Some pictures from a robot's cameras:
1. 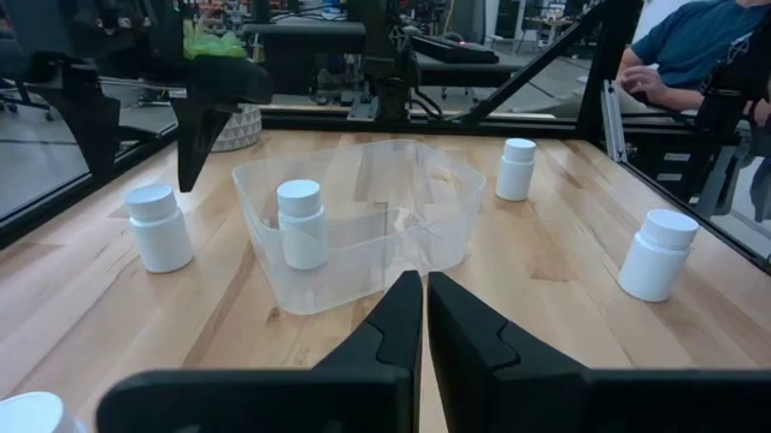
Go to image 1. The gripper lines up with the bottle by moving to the left.
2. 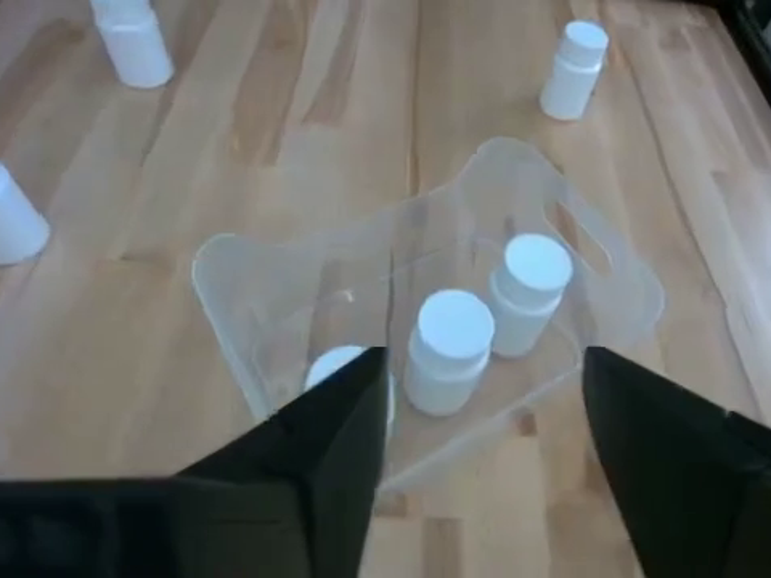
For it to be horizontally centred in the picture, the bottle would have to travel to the left.
